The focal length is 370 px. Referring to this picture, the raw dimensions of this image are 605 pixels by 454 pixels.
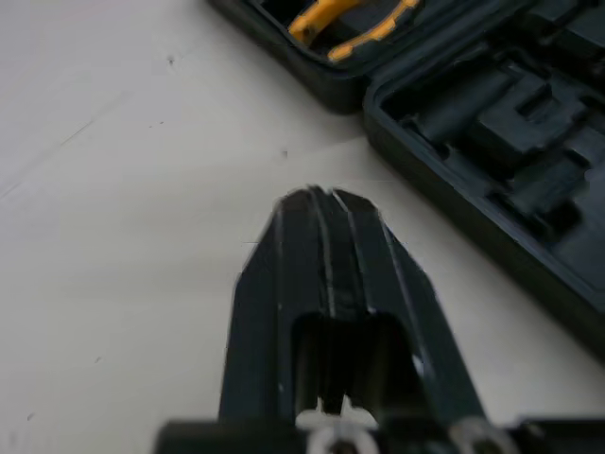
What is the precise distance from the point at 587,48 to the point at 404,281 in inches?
8.04

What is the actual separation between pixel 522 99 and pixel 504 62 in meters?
0.03

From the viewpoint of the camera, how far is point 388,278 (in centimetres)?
6.2

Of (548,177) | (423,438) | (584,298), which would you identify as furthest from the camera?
(548,177)

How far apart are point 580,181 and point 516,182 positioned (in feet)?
0.08

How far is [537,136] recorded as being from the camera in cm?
16.7

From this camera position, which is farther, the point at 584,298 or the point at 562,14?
the point at 562,14

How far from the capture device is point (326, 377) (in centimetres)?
6.4

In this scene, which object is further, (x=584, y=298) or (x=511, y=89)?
(x=511, y=89)

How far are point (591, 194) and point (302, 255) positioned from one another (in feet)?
0.48

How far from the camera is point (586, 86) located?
0.18 metres

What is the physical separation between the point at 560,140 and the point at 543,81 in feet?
0.12

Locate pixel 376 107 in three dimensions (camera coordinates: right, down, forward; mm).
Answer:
(37, -59, 185)

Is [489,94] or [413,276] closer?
[413,276]

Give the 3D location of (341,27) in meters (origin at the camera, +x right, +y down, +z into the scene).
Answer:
(0.024, -0.123, 0.230)

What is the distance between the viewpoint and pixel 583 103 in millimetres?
179

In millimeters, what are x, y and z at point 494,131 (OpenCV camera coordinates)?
(88, -43, 170)

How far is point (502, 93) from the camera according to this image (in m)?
0.18

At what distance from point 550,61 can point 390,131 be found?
99mm

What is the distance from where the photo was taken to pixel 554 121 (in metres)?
0.17

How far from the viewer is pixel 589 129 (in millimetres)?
170

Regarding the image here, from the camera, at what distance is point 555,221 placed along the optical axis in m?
0.15

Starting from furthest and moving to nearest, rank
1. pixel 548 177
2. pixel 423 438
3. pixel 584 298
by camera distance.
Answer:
pixel 548 177, pixel 584 298, pixel 423 438
